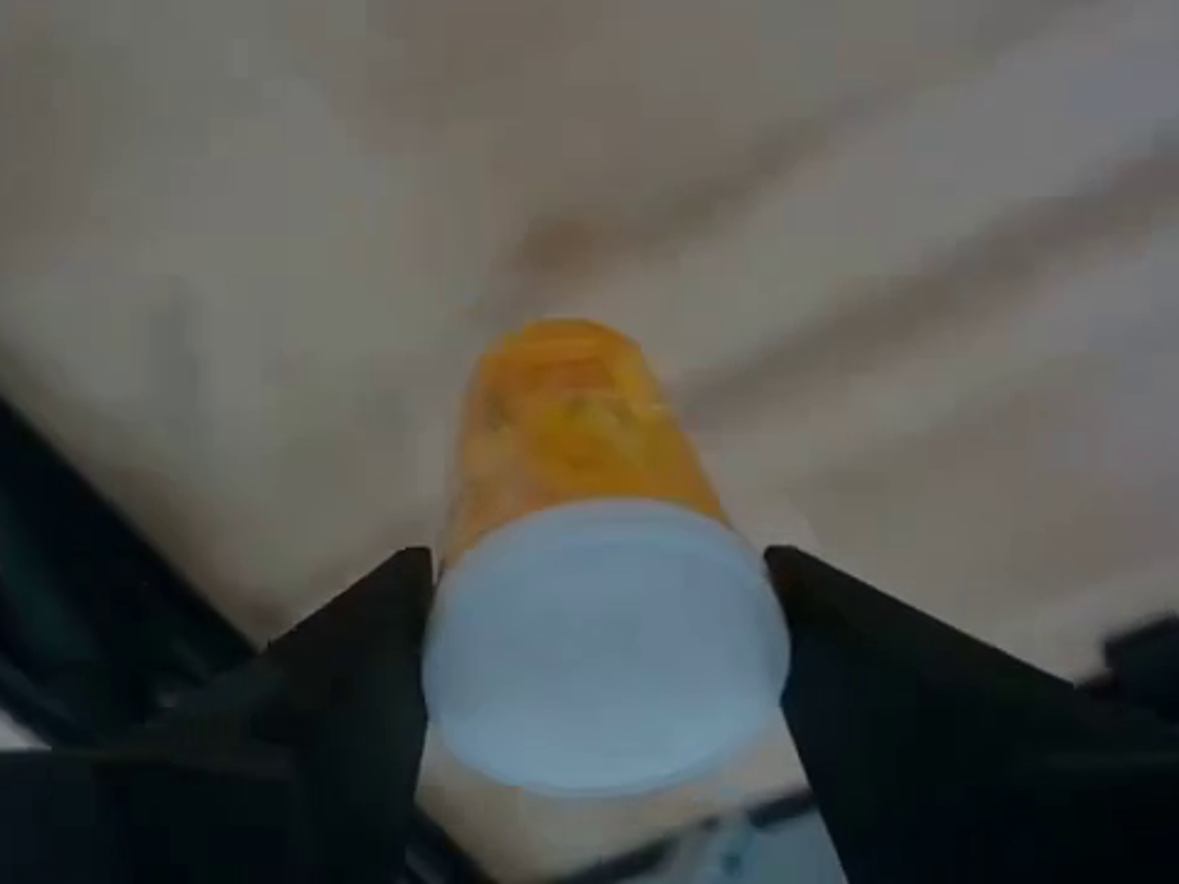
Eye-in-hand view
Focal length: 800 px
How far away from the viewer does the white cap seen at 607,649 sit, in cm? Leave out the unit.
8.4
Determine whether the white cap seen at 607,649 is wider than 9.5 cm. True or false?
false
